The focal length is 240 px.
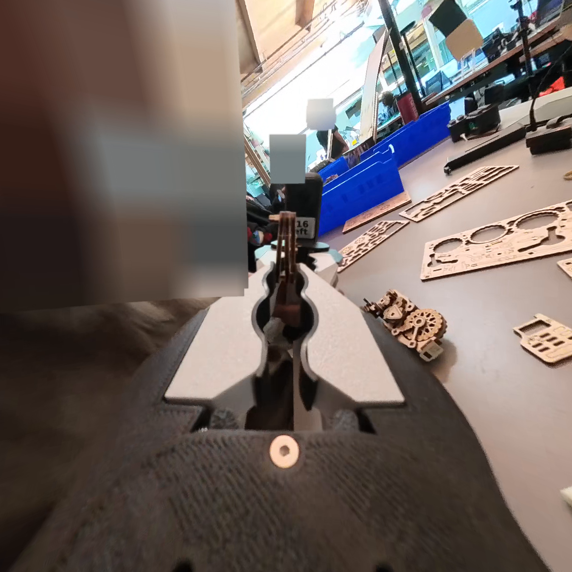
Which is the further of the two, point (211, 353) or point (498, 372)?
point (498, 372)

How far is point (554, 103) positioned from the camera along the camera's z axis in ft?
1.73

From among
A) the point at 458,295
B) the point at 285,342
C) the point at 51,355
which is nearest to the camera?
the point at 51,355

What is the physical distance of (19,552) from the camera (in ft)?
0.39

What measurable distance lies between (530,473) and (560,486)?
1.0 cm

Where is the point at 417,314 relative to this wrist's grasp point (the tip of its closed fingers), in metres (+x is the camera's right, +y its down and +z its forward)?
(0.121, 0.041, 0.068)

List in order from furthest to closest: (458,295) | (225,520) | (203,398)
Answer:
(458,295) > (203,398) > (225,520)

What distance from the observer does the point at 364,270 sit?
0.40 m

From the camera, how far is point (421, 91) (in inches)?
162.69

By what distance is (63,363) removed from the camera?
16.6 centimetres

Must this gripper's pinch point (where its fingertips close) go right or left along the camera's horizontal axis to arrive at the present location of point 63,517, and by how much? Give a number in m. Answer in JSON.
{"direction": "left", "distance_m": 0.041}

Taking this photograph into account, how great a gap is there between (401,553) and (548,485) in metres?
0.14

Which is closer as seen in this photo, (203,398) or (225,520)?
(225,520)

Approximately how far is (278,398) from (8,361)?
0.707 ft

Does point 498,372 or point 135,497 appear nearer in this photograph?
point 135,497

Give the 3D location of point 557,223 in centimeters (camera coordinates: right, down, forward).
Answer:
(27.3, -6.3, 24.1)

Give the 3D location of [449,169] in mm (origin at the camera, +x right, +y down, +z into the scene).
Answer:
(358, -254, 526)

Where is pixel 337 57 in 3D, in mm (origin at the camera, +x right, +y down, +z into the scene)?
(1056, -4714, 4961)

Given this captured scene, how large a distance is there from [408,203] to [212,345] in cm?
57.5

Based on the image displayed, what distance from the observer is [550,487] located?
4.50 inches

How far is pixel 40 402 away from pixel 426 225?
491mm

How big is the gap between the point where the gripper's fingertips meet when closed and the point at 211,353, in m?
0.09

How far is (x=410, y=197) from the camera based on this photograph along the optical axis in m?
0.56

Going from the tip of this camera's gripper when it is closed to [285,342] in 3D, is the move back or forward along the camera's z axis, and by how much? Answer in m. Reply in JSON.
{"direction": "forward", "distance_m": 0.189}

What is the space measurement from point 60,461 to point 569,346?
321 mm

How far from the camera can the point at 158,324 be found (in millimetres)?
247

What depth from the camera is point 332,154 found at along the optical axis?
7.860 feet
